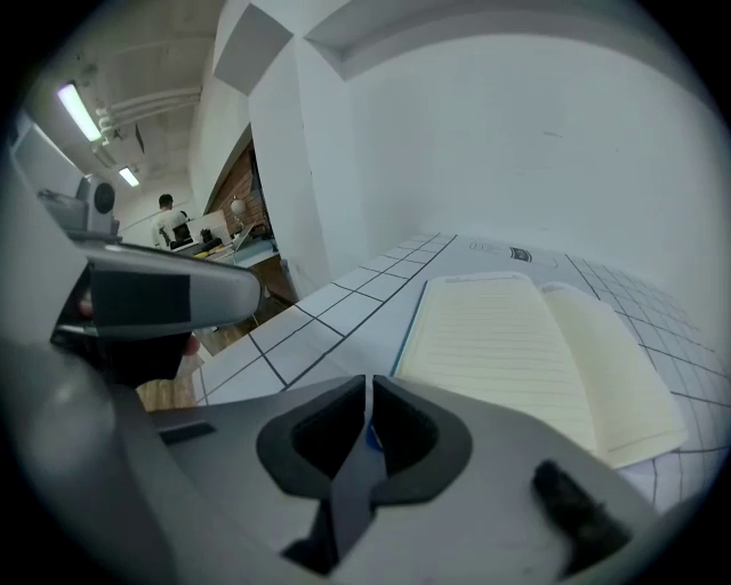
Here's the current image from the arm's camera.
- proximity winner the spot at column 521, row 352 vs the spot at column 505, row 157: The spot at column 521, row 352
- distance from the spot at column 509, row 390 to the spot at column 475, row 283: 159 mm
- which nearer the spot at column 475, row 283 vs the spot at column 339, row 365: The spot at column 339, row 365
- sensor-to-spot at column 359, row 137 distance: 467 mm
